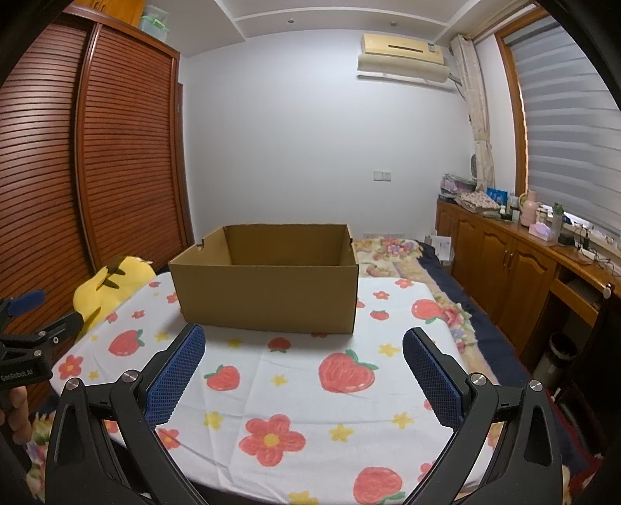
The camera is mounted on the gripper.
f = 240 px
Operator: Is the surface at x=280, y=256 or is the surface at x=278, y=129 the farther one from the camera?
Robot: surface at x=278, y=129
Operator: Find the strawberry cloth. Give the pixel, then the depth in centimetres. If it isn't there, say null.
Robot: x=310, y=388, 27.1 cm
